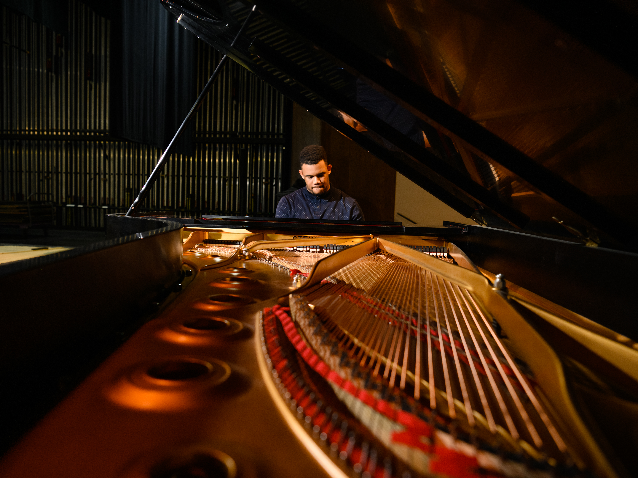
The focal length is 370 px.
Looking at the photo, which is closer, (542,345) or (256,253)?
(542,345)

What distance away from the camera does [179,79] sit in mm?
5461

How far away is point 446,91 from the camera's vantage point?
1.34 metres

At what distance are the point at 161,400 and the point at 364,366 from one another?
1.06 feet

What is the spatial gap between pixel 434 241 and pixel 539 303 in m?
1.09

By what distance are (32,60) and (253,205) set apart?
5663 millimetres

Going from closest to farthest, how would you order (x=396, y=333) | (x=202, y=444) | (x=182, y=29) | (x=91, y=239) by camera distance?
(x=202, y=444), (x=396, y=333), (x=182, y=29), (x=91, y=239)

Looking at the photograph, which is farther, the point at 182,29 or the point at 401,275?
the point at 182,29

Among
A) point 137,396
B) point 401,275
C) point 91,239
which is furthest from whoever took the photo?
point 91,239

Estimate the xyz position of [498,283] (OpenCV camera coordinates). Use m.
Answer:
(0.41, 0.10, 0.87)

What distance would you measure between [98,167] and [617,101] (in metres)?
8.41

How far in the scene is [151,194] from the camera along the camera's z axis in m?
7.24

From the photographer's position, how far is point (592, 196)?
104 cm

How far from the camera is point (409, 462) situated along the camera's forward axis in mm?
406

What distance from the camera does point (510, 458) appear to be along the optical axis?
0.38 m

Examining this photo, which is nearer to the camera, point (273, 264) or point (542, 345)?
point (542, 345)

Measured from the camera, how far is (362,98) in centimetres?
179

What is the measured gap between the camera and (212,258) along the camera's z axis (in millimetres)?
1862

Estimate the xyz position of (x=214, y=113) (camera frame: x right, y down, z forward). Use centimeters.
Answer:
(-197, -237, 698)

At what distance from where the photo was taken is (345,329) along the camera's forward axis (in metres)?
0.87

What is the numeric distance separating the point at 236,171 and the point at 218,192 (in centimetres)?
54

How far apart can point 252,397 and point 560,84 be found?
946 millimetres

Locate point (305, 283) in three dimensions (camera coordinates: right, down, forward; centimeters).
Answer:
(-4, 13, 105)
